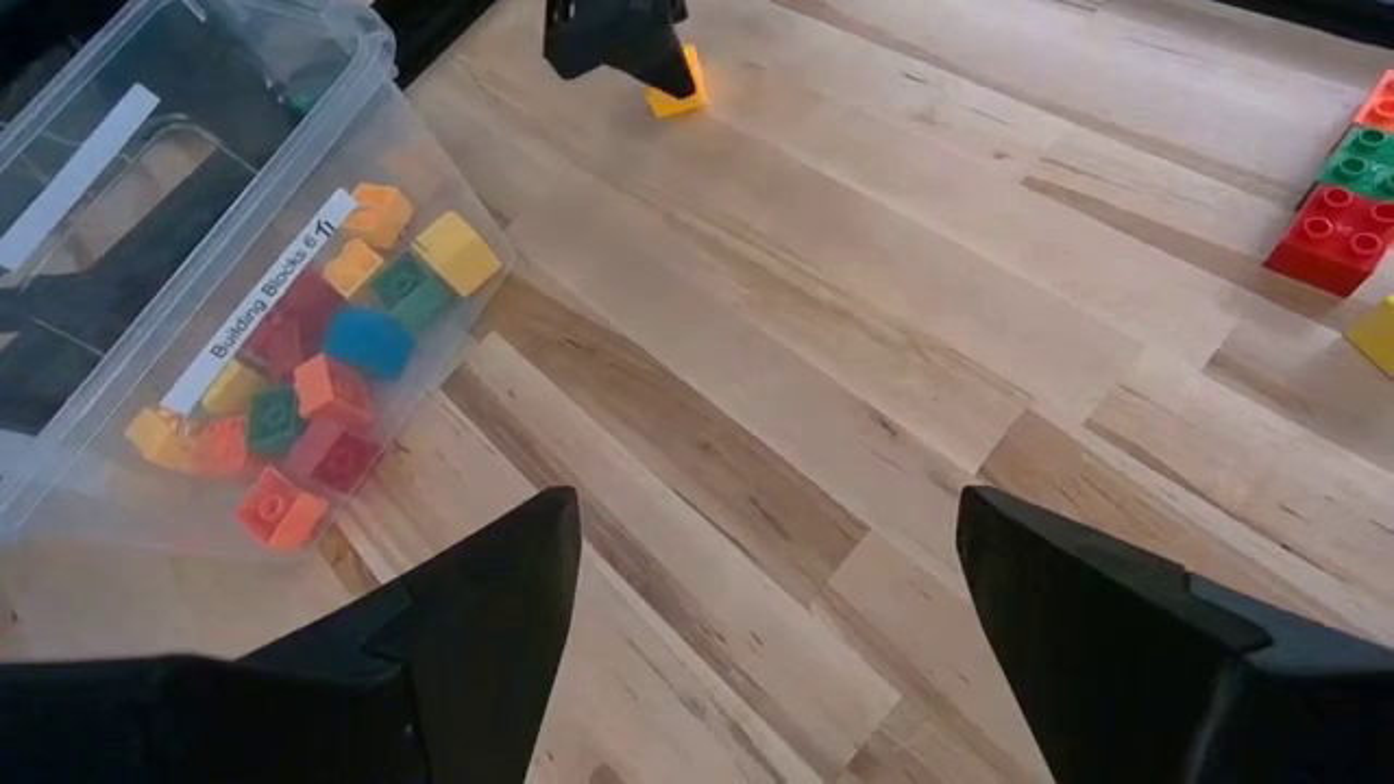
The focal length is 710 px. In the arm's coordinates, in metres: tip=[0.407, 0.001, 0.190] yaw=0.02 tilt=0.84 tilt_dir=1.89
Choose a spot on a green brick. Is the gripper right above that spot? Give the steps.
Green brick: at (1358, 170)
Spot straight below the gripper: (889, 637)
Error right in the image: about 0.201 m
Error up in the image: about 0.171 m
Image right, in the arm's axes = (cos(yaw), sin(yaw)) = (cos(0.02), sin(0.02)) = (1.000, 0.020)
Image up, in the arm's axes = (-sin(yaw), cos(yaw)) = (-0.020, 1.000)
Move = error right * image right + error up * image up = 0.201 * (1.000, 0.020) + 0.171 * (-0.020, 1.000) = (0.198, 0.175) m
Target = tip + move = (0.407, 0.001) + (0.198, 0.175) = (0.605, 0.176) m
Length of the move = sqrt(0.198^2 + 0.175^2) = 0.264 m
Lined up (within 0.02 m)? 0.264 >= 0.02, so no
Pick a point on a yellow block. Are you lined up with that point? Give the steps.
Yellow block: at (451, 249)
Spot straight below the gripper: (889, 637)
Error right in the image: about -0.199 m
Error up in the image: about 0.191 m
Image right, in the arm's axes = (cos(yaw), sin(yaw)) = (cos(0.02), sin(0.02)) = (1.000, 0.020)
Image up, in the arm's axes = (-sin(yaw), cos(yaw)) = (-0.020, 1.000)
Move = error right * image right + error up * image up = -0.199 * (1.000, 0.020) + 0.191 * (-0.020, 1.000) = (-0.203, 0.187) m
Target = tip + move = (0.407, 0.001) + (-0.203, 0.187) = (0.204, 0.188) m
Length of the move = sqrt((-0.203)^2 + 0.187^2) = 0.276 m
Lined up (within 0.02 m)? 0.276 >= 0.02, so no
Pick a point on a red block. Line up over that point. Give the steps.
Red block: at (1329, 251)
Spot straight below the gripper: (889, 637)
Error right in the image: about 0.184 m
Error up in the image: about 0.137 m
Image right, in the arm's axes = (cos(yaw), sin(yaw)) = (cos(0.02), sin(0.02)) = (1.000, 0.020)
Image up, in the arm's axes = (-sin(yaw), cos(yaw)) = (-0.020, 1.000)
Move = error right * image right + error up * image up = 0.184 * (1.000, 0.020) + 0.137 * (-0.020, 1.000) = (0.181, 0.141) m
Target = tip + move = (0.407, 0.001) + (0.181, 0.141) = (0.588, 0.142) m
Length of the move = sqrt(0.181^2 + 0.141^2) = 0.229 m
Lined up before moving (within 0.02 m)? 0.229 >= 0.02, so no
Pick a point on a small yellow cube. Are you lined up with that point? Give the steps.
Small yellow cube: at (240, 382)
Spot straight below the gripper: (889, 637)
Error right in the image: about -0.245 m
Error up in the image: about 0.096 m
Image right, in the arm's axes = (cos(yaw), sin(yaw)) = (cos(0.02), sin(0.02)) = (1.000, 0.020)
Image up, in the arm's axes = (-sin(yaw), cos(yaw)) = (-0.020, 1.000)
Move = error right * image right + error up * image up = -0.245 * (1.000, 0.020) + 0.096 * (-0.020, 1.000) = (-0.247, 0.091) m
Target = tip + move = (0.407, 0.001) + (-0.247, 0.091) = (0.160, 0.092) m
Length of the move = sqrt((-0.247)^2 + 0.091^2) = 0.263 m
Lined up (within 0.02 m)? 0.263 >= 0.02, so no
